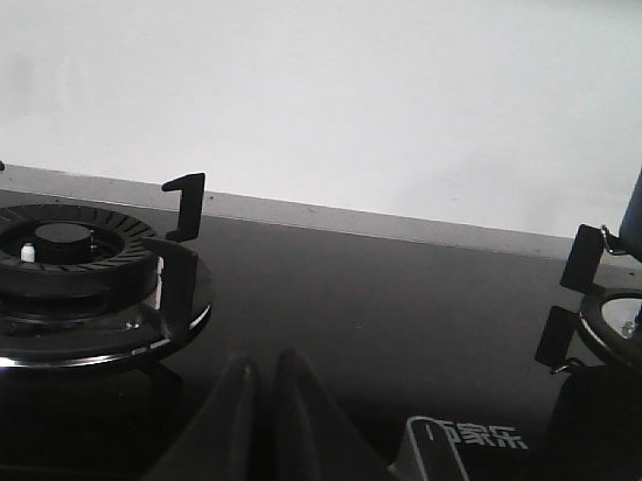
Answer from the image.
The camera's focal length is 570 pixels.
The sideways and vertical offset from the gripper's axis to the silver knob @ column 441, row 476 is 5.5 centimetres to the right and 6.4 centimetres down.
The approach depth from the fingertips to the silver knob @ column 441, row 476 is about 4.5 centimetres.
